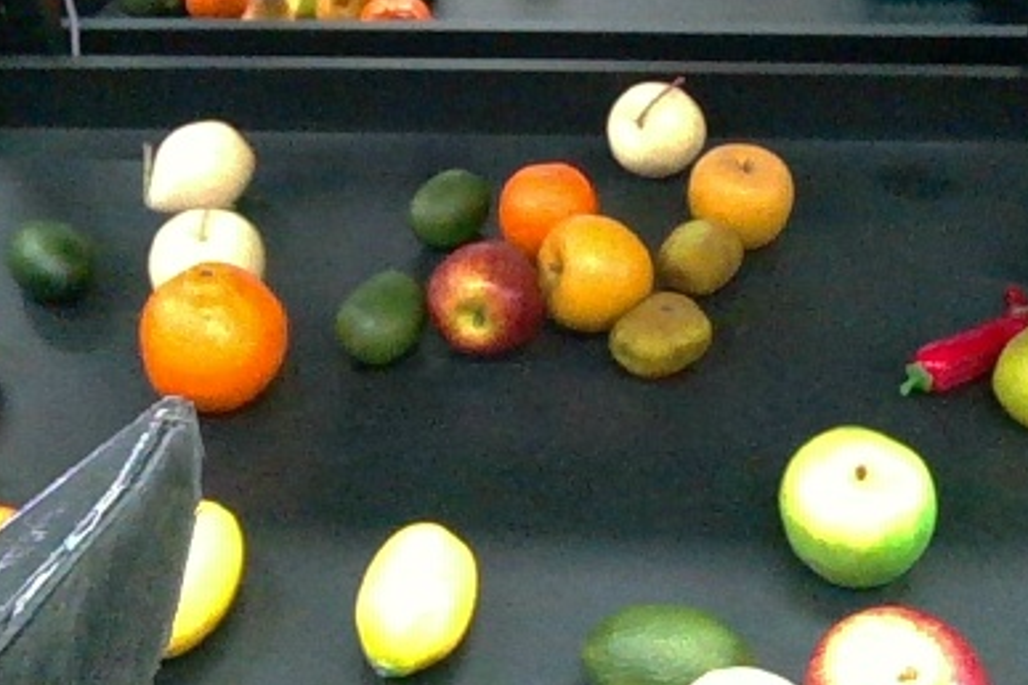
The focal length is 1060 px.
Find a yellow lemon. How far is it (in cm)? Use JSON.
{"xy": [421, 598], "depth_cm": 52.9}
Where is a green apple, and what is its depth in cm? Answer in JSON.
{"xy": [859, 500], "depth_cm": 56.2}
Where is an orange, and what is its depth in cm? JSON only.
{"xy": [211, 330], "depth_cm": 66.7}
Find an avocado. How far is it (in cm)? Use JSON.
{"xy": [660, 659], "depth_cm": 49.9}
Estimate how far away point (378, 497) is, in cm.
64.3
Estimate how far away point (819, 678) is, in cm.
47.7
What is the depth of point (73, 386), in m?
0.729
